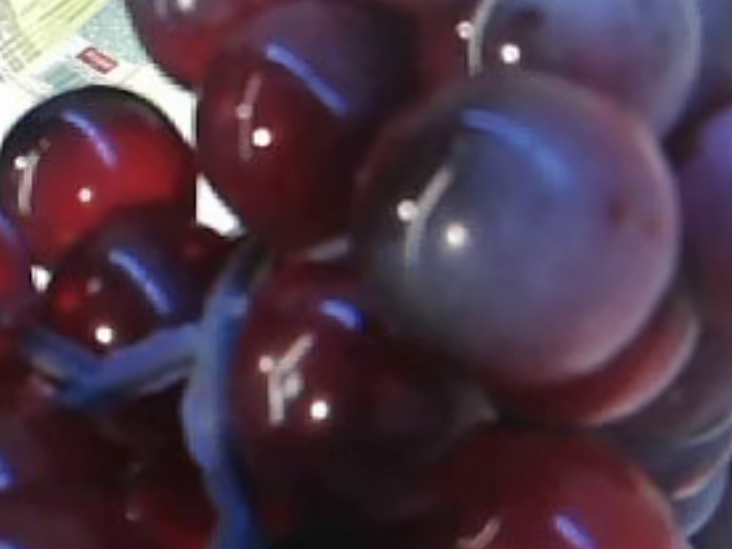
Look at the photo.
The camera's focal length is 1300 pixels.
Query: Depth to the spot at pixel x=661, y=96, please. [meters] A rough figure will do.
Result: Roughly 0.10 m
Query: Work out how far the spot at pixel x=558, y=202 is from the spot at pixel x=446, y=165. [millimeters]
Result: Roughly 8 mm
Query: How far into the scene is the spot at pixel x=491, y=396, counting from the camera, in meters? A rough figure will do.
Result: Roughly 0.10 m
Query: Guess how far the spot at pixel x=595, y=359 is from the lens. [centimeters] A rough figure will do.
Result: Roughly 9 cm
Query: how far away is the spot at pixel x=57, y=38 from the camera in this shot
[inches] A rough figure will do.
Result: Roughly 20 in
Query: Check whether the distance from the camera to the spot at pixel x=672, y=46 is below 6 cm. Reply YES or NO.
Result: NO
